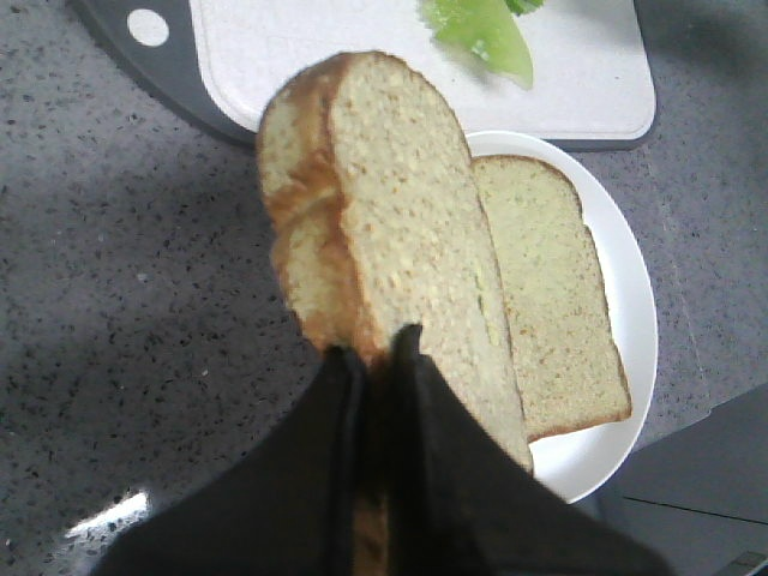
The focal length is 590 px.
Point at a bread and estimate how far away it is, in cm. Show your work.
Position in the image: (571, 381)
Edges: (525, 157), (581, 428)
Apparent size = sqrt((581 - 525)^2 + (428 - 157)^2) = 277 px
Actual size ≈ 14.1 cm
Distance = focal length * actual size / apparent size = 590 * 14.1 / 277 = 30.0 cm
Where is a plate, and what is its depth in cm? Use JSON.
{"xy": [574, 462], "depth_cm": 30.2}
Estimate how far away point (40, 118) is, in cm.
21.6
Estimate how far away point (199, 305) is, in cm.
23.3
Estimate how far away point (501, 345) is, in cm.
16.1
